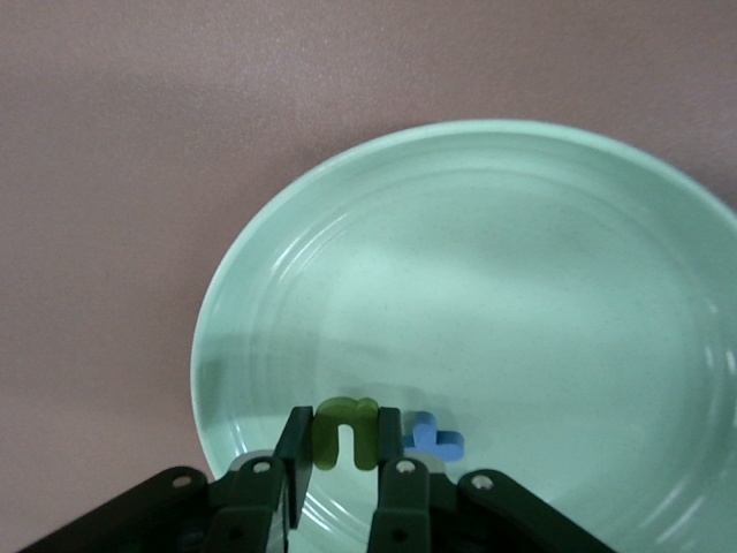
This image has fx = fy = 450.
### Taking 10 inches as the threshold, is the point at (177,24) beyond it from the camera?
no

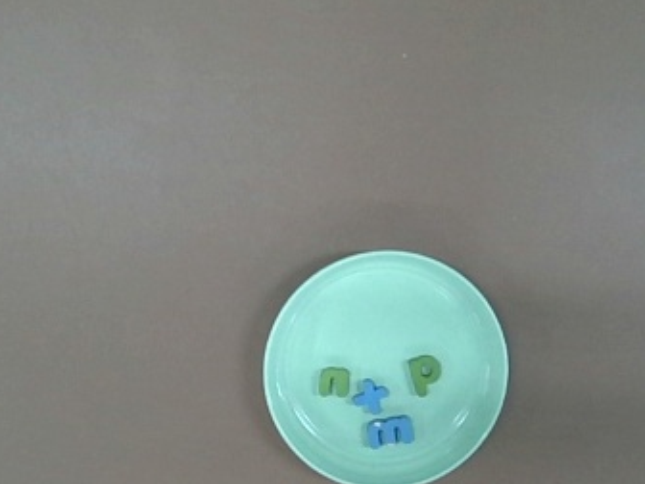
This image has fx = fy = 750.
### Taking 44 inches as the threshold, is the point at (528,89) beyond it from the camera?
no

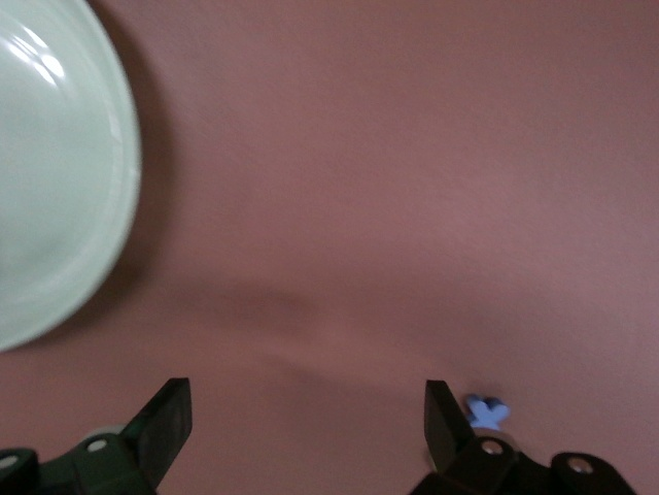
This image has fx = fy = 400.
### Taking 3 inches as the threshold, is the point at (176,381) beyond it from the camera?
yes

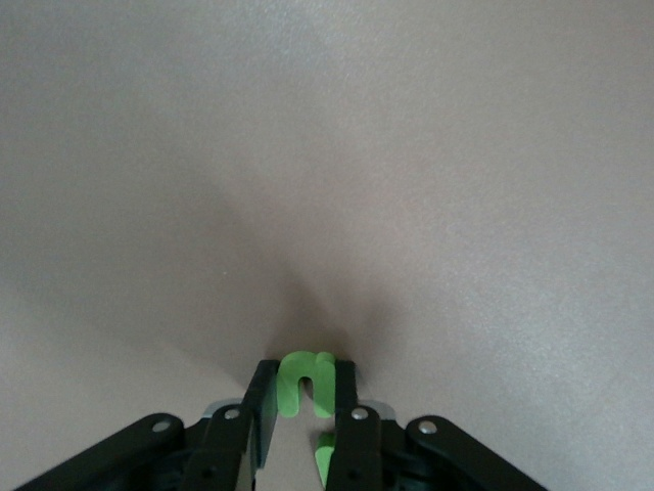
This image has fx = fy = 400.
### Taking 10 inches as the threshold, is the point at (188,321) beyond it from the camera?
no

